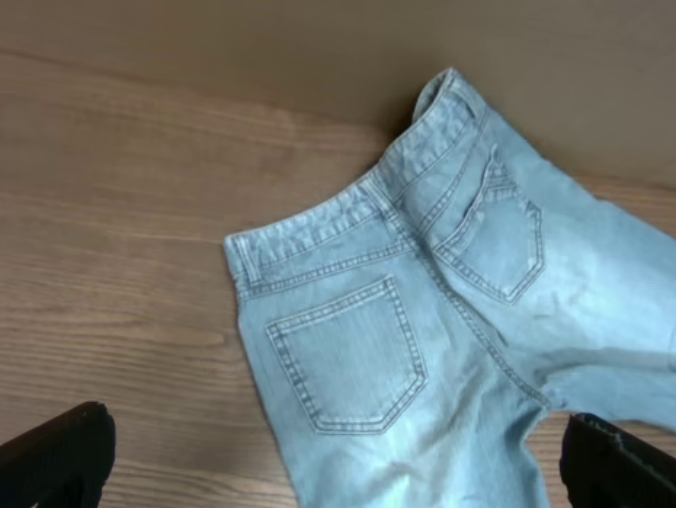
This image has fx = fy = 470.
to reach the waistband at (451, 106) the gripper should move how much each direction in its frame
(Unit: cm)
=> 9.3 cm right, 1.5 cm up and 34.9 cm forward
How far ahead of the fingertips is the jeans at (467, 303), measured along the gripper's pointing direction? (Unit: cm)
=> 34.5 cm
how far do I still have to push forward to be even with the stitched back pocket at (345, 344)
(Unit: cm)
=> 31.4 cm
left/right distance from the fingertips to the stitched back pocket at (345, 344)
(Unit: cm)
=> 0.3 cm right
